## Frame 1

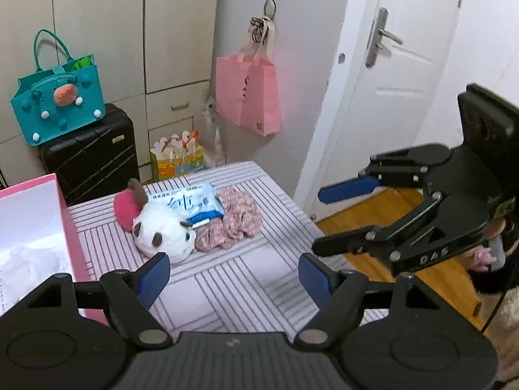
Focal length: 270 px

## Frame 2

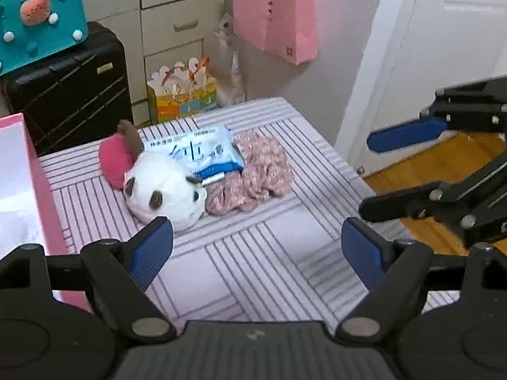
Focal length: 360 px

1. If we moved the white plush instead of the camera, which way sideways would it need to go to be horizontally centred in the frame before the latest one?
right
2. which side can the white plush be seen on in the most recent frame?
left
